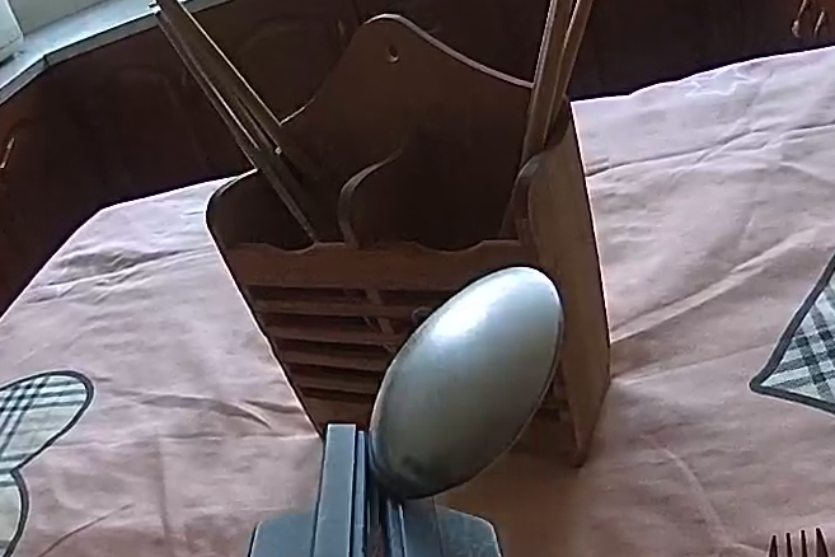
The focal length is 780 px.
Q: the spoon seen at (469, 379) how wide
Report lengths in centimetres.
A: roughly 2.0 centimetres
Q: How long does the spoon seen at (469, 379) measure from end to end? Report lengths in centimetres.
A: Around 3.8 centimetres long.
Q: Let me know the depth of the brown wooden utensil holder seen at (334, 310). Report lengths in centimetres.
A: 33.4 centimetres.
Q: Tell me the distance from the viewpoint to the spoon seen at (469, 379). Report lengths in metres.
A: Around 0.101 metres.
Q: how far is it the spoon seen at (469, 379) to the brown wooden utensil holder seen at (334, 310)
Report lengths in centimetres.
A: Just about 23.4 centimetres.
